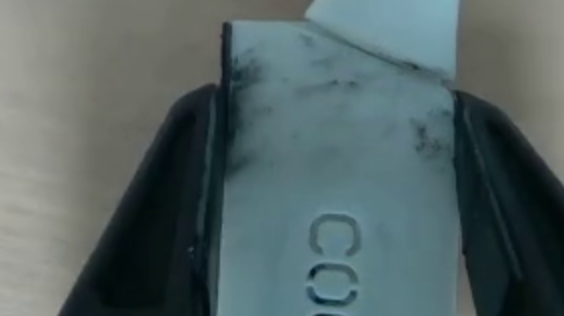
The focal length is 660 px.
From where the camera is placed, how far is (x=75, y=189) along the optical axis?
0.512ft

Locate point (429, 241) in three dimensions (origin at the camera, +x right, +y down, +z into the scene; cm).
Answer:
(2.7, 1.5, 12.1)

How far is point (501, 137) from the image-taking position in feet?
0.367

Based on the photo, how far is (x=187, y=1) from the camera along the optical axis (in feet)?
0.517

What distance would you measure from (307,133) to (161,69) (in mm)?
51

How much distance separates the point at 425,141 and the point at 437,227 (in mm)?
16

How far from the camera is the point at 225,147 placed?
0.401ft

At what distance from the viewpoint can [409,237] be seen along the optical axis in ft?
0.395

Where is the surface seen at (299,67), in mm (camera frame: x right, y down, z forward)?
(3, -17, 124)

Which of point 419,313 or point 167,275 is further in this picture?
point 419,313

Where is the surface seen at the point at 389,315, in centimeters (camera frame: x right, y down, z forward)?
(2.0, 2.9, 12.0)

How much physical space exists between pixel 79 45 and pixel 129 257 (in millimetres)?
85

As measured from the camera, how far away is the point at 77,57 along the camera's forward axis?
0.158 metres

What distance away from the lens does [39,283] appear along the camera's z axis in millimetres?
155

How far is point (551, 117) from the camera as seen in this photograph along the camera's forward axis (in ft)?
0.522

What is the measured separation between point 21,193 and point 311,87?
0.079m

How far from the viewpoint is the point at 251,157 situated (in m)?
0.122

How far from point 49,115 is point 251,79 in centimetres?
6.0

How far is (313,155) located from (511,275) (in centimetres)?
4.5
